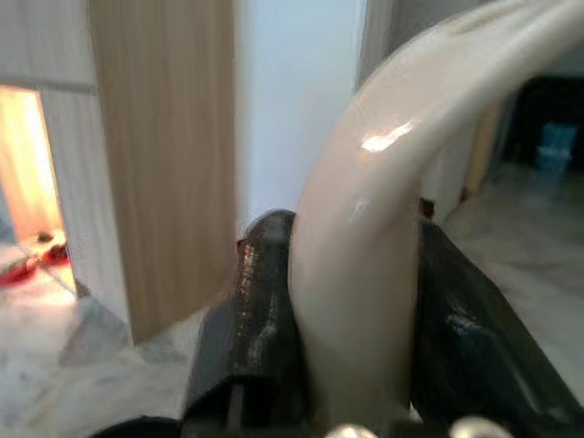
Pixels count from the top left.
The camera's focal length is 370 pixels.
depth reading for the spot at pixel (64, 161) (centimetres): 105.2
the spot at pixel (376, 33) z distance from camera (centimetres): 92.5
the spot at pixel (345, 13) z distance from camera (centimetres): 90.8
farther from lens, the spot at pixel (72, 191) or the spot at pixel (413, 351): spot at pixel (72, 191)
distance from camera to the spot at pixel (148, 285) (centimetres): 108.5
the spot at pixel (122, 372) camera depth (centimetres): 100.3
